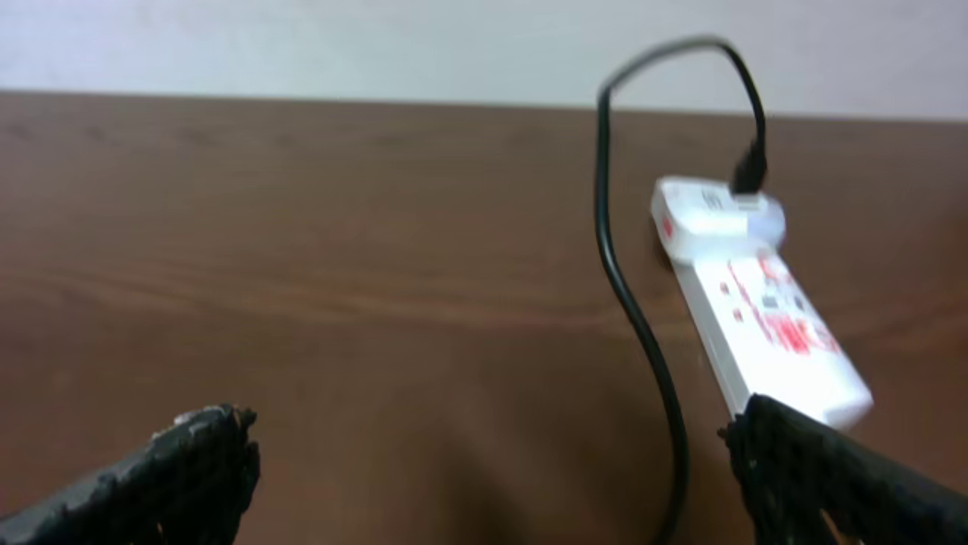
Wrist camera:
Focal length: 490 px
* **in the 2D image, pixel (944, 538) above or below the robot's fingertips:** below
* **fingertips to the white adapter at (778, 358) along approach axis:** 131 millimeters
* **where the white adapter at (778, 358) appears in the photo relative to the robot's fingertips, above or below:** above
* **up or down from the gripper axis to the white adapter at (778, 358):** down
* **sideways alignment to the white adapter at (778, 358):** right 147 millimeters
